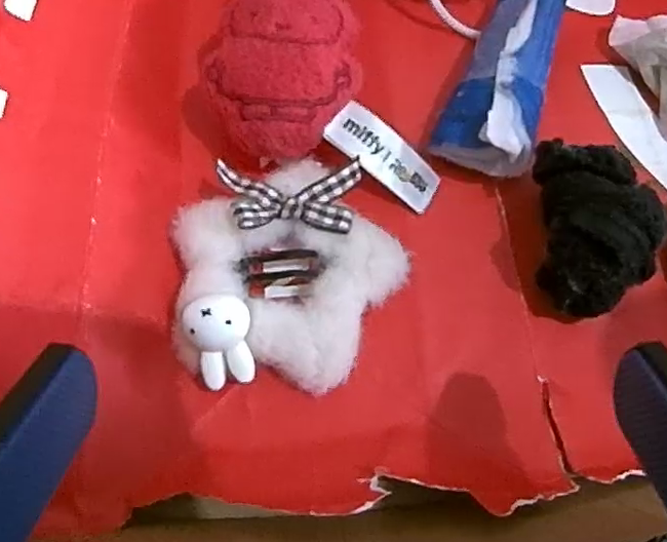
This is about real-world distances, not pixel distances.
Measured point to point, the spot at 293,40 and the spot at 104,223 are 70 mm apart.
From where the picture was taken, the spot at 196,414 is about 150 mm away.
The depth of the spot at 483,391 is 153 mm.
In this image, the depth of the spot at 132,313 is roughly 154 mm.
The camera's distance to the spot at 104,223 comes out to 157 mm.
Along the camera's viewing axis, the spot at 441,152 is 172 mm out.
